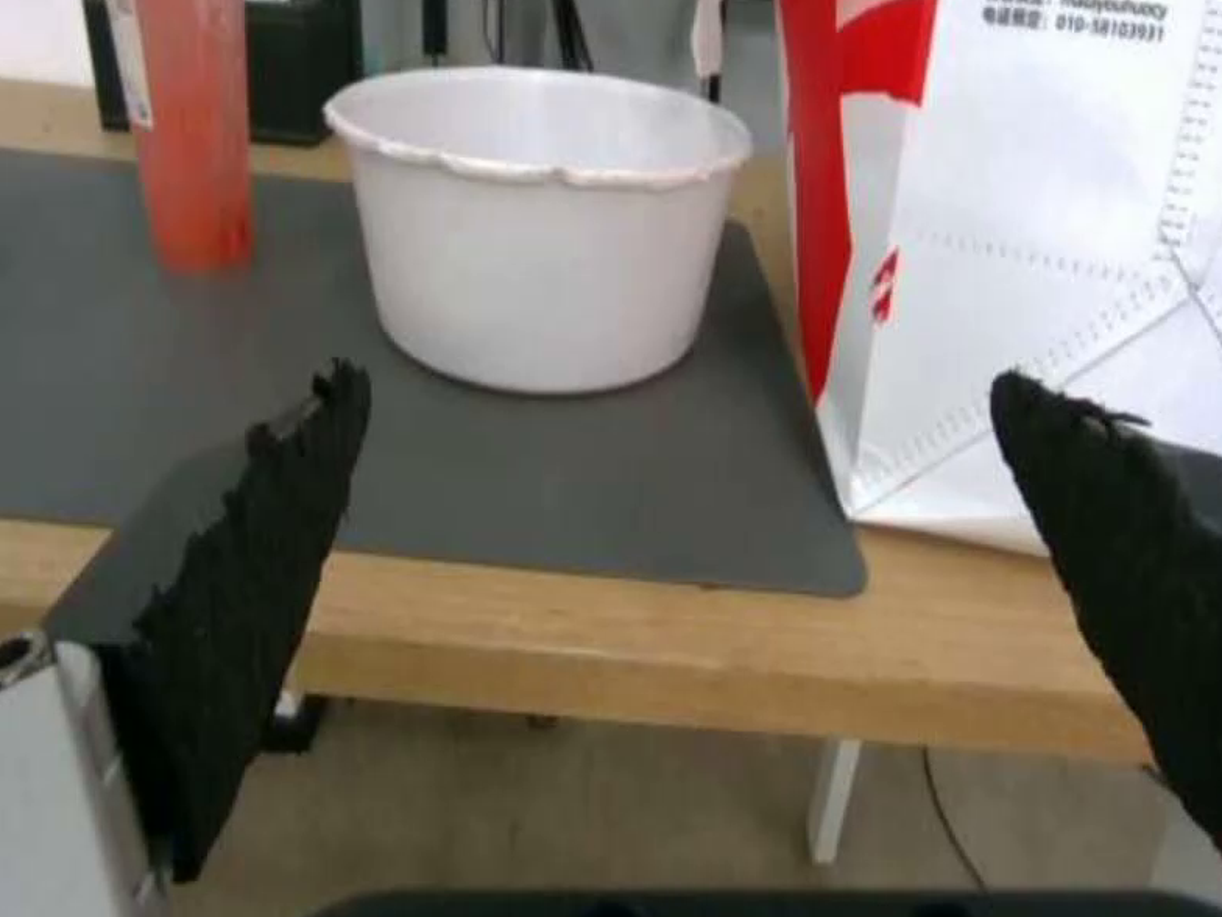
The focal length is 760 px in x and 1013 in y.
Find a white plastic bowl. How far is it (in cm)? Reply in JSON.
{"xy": [541, 222], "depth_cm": 34.7}
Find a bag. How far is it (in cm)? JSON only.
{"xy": [1116, 180], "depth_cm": 28.2}
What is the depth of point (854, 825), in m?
1.202
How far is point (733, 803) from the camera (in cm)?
120.1
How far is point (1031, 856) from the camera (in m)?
1.181
